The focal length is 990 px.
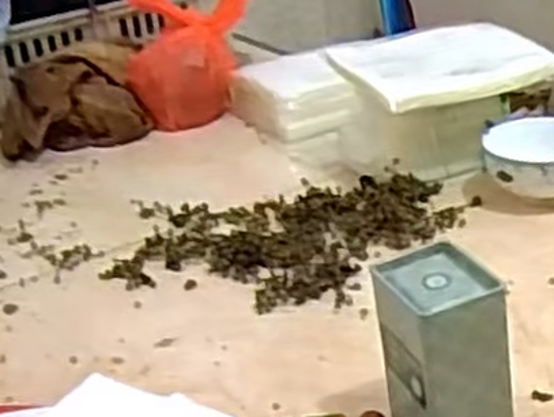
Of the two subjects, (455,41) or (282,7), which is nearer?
(455,41)

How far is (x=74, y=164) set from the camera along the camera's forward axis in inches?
47.31

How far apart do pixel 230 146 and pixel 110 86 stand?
0.18m

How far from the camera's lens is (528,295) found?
0.81 meters

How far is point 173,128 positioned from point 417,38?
0.34m

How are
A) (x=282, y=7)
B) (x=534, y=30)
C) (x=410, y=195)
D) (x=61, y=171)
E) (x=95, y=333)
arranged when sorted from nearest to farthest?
1. (x=95, y=333)
2. (x=410, y=195)
3. (x=61, y=171)
4. (x=534, y=30)
5. (x=282, y=7)

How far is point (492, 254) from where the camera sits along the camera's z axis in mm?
880

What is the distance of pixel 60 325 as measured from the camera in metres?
0.86

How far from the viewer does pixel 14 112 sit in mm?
1247

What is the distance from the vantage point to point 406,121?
1.00m

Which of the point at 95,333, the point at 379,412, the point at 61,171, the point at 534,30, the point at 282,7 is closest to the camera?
the point at 379,412

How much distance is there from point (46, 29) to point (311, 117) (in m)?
0.39

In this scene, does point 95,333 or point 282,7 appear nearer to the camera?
point 95,333

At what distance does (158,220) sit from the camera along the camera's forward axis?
1.02 m

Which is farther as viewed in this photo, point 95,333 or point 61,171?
point 61,171

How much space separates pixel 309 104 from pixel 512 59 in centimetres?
31.9

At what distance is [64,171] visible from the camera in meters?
1.19

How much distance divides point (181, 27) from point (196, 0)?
0.663ft

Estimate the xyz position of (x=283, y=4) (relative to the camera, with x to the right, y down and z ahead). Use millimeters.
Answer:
(16, -432, 2145)

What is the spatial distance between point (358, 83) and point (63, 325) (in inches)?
15.12

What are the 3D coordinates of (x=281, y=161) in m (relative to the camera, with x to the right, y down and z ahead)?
(0.005, -0.053, 1.134)

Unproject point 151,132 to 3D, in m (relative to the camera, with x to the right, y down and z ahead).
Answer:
(-0.157, -0.095, 1.275)

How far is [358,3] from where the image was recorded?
2.13m
